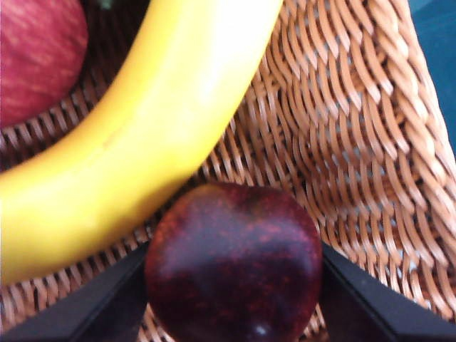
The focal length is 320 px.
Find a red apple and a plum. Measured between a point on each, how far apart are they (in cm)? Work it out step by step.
Red apple: at (35, 57), depth ≈ 9.5 cm
Plum: at (234, 259), depth ≈ 8.9 cm
Difference across the image ≈ 8.2 cm
Depth difference = 9.5 − 8.9 = 0.6 cm
Distance = √(difference across the image² + depth difference²) = √(8.2² + 0.6²) = 8.2 cm
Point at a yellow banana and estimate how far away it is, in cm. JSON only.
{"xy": [142, 127], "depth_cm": 10.4}
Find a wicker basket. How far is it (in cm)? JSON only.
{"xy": [356, 142], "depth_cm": 12.3}
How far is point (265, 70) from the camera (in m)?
0.150
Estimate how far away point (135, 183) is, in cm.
10.6
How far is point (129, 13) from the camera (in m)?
0.130
